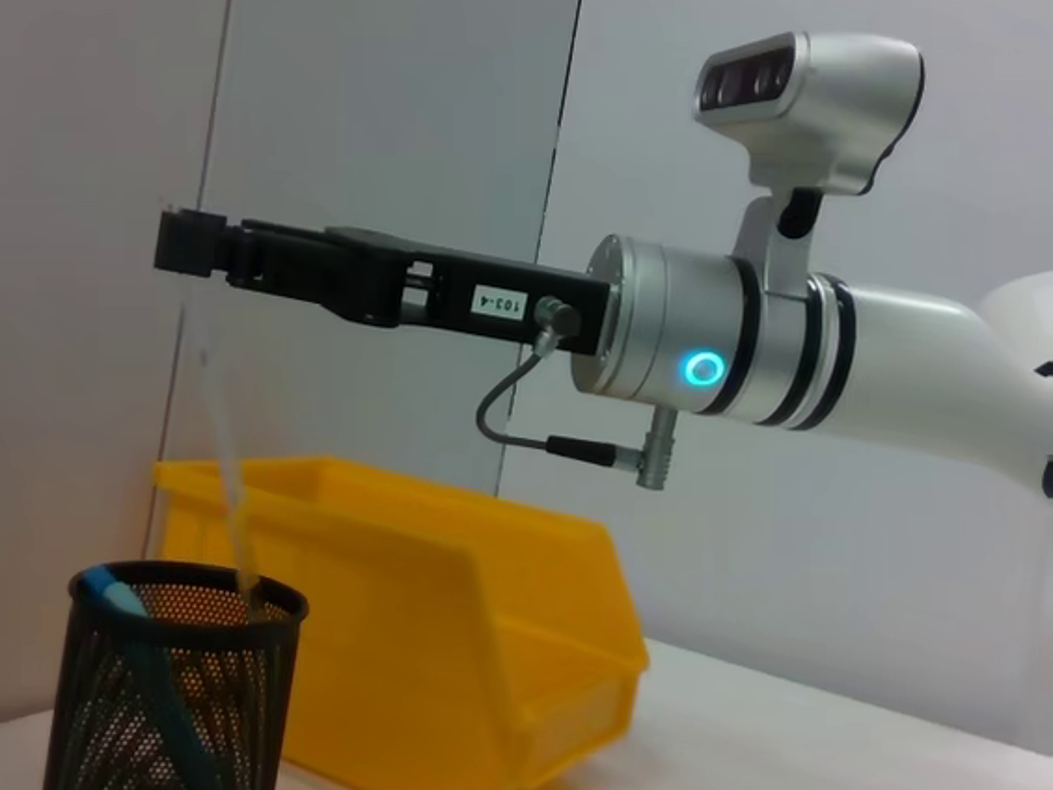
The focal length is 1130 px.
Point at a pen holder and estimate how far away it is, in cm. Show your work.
Location: (172, 695)
Edge pixels: (61, 680), (286, 709)
Size in pixels = √((286 - 61)² + (709 - 680)²) = 227 px
Actual size ≈ 7.5 cm
Depth = focal length · actual size / size in pixels = 1130 · 7.5 / 227 = 37.3 cm
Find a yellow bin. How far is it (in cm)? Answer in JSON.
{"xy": [476, 654], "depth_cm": 46.3}
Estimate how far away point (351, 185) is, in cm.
69.4
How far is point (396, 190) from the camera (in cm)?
73.9
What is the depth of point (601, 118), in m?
0.92
